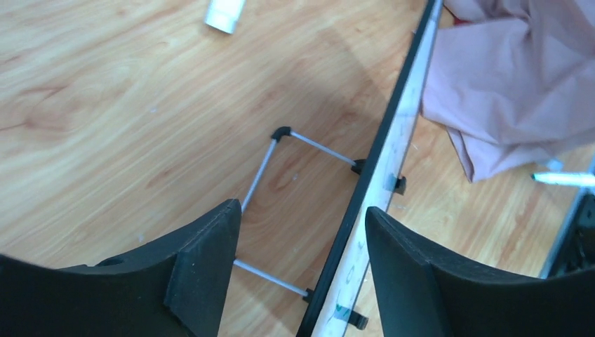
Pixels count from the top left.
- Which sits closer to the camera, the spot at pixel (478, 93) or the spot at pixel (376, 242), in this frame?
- The spot at pixel (376, 242).
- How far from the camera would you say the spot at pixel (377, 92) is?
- 41.3 cm.
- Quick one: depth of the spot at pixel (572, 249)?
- 46.1 cm.
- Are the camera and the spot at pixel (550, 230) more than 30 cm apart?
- Yep.
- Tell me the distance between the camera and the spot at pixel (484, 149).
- 43.4 cm.
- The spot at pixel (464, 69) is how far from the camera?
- 45.1 cm.
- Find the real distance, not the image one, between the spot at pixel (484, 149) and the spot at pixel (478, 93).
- 8.2 cm.
